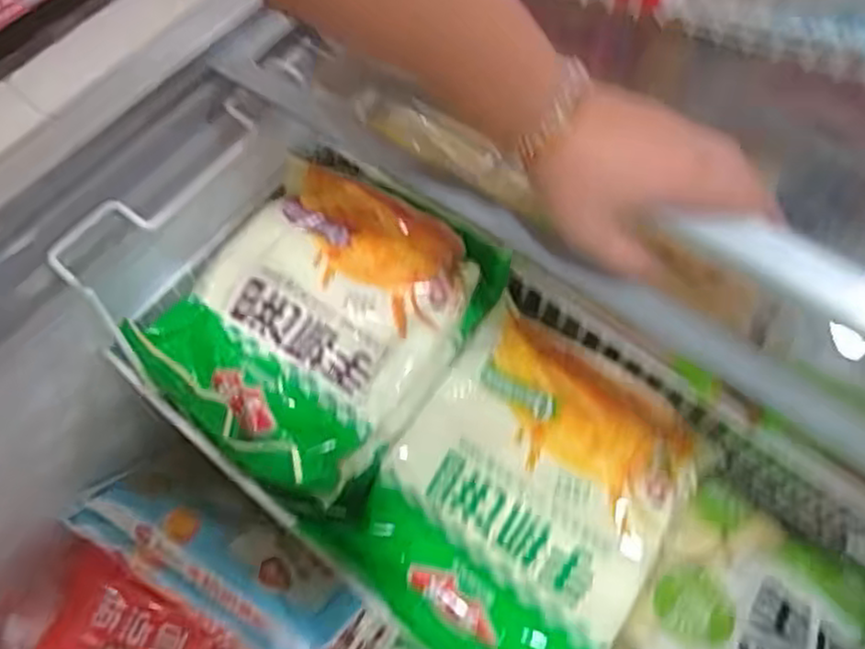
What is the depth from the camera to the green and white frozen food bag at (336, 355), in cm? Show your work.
Edge pixels: (433, 212), (230, 460)
Physical span parallel to the image plane ≈ 26.5 cm
Span in pixels = √((433 - 230)² + (460 - 212)²) = 320 px
Focal length ≈ 730 px
Depth = focal length · physical span / span in pixels = 730 · 26.5 / 320 = 60.5 cm
